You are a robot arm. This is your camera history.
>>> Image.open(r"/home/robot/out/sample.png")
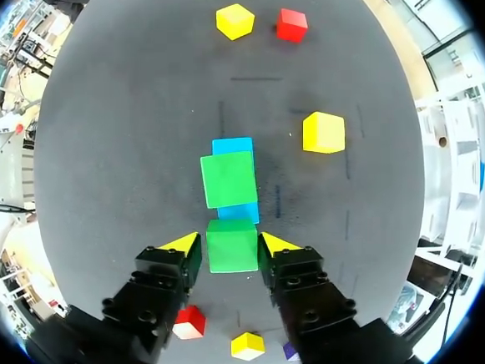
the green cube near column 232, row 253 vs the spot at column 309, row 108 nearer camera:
The green cube near column 232, row 253.
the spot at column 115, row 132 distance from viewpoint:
6 inches.
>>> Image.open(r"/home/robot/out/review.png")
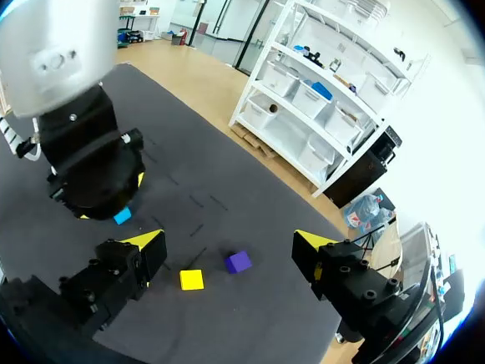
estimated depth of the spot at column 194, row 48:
113 inches.
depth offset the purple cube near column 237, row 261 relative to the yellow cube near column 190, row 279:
2 inches.
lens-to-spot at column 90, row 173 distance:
4 inches.
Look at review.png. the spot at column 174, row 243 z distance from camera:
11 inches.
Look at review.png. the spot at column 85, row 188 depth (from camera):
4 inches.
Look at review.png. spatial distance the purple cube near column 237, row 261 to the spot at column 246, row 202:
6 inches.
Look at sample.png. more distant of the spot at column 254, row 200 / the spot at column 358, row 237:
The spot at column 358, row 237.
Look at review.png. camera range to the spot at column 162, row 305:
8 inches.
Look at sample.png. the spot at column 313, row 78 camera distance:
6 inches.
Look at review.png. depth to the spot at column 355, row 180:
55 inches.
